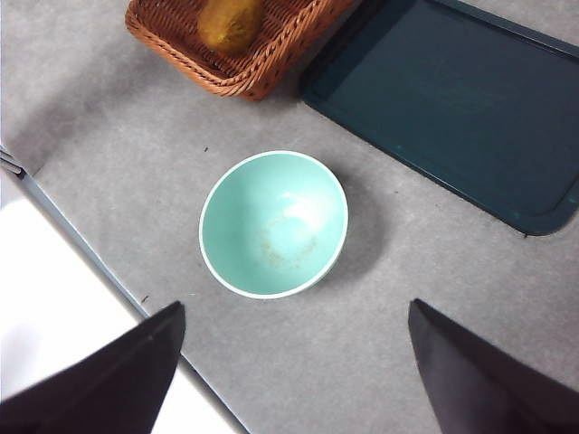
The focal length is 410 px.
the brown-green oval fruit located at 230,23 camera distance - 40.9 cm
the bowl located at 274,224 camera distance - 37.0 cm
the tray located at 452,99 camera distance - 36.2 cm
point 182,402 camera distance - 34.0 cm
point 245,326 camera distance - 34.8 cm
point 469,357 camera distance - 8.7 cm
